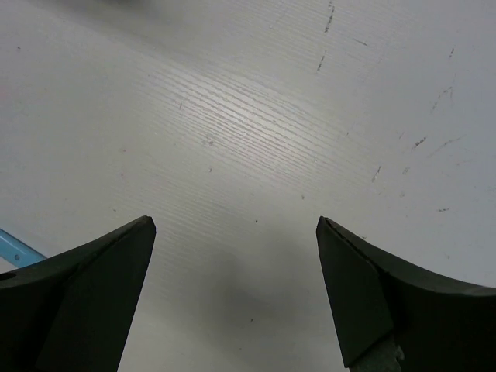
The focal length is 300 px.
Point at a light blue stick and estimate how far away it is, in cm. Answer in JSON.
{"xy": [14, 251], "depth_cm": 25.9}
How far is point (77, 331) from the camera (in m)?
0.083
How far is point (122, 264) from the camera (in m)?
0.113
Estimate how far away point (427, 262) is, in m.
0.255
